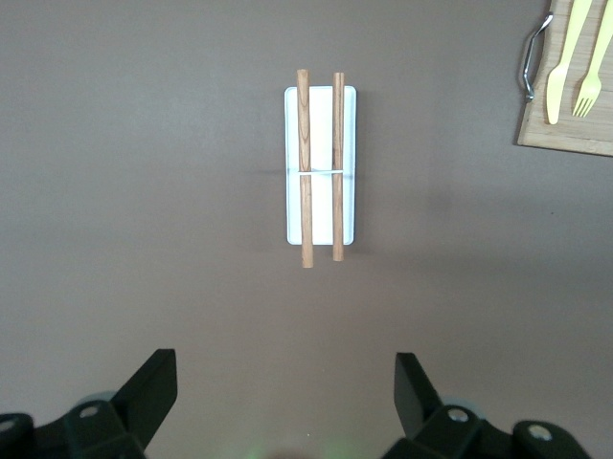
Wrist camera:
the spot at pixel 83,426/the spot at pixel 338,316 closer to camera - The spot at pixel 83,426.
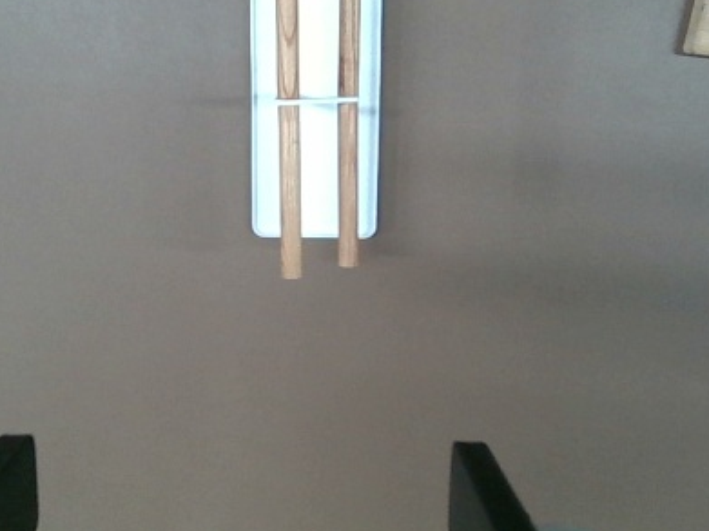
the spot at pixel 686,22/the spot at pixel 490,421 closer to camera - The spot at pixel 686,22.
